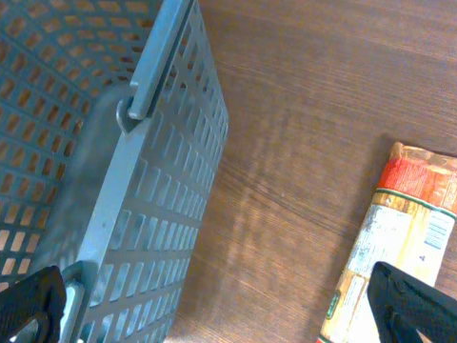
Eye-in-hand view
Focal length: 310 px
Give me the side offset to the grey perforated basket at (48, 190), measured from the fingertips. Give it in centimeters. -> Left: 25.0 centimeters
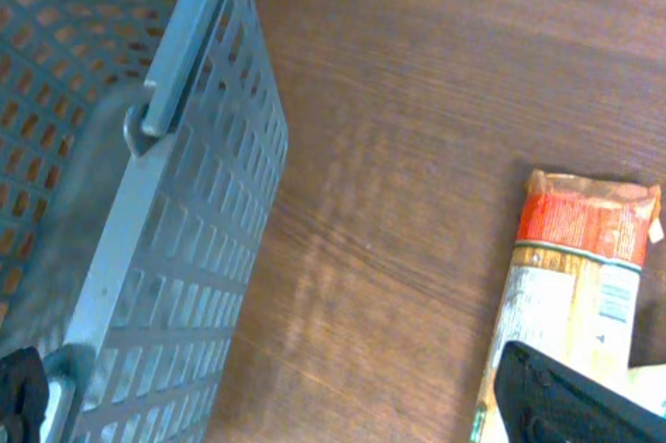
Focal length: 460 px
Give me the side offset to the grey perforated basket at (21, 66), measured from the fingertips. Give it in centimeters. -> Left: 22.0 centimeters
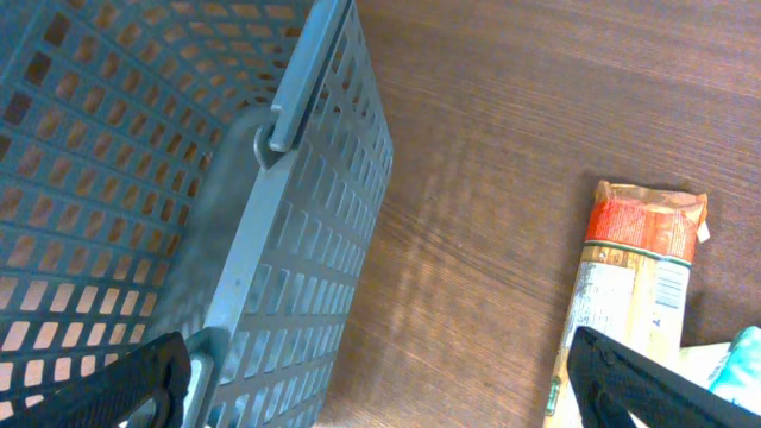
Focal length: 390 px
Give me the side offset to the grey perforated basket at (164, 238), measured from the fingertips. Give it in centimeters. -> Left: 25.0 centimeters
